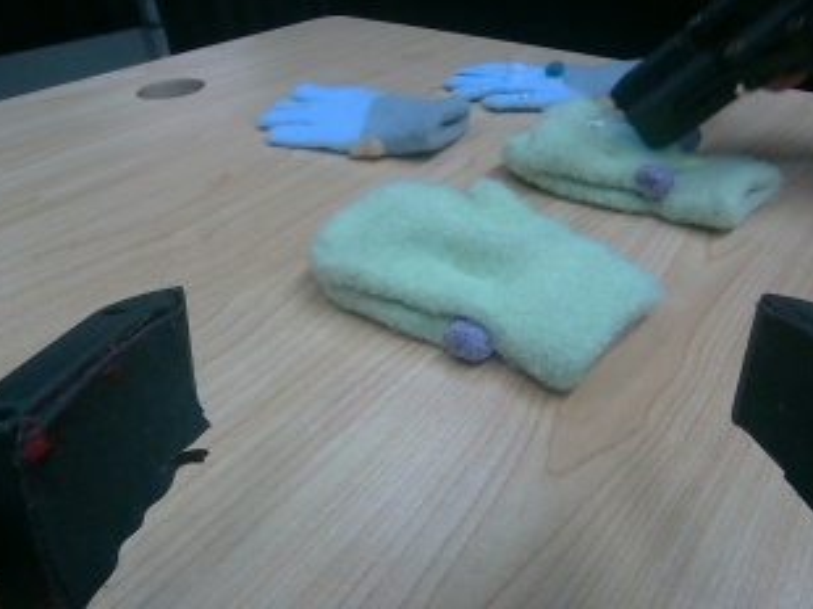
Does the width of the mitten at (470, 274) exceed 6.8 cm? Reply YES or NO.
YES.
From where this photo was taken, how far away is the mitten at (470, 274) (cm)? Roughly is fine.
Around 19 cm.
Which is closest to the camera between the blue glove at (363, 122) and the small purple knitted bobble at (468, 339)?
The small purple knitted bobble.
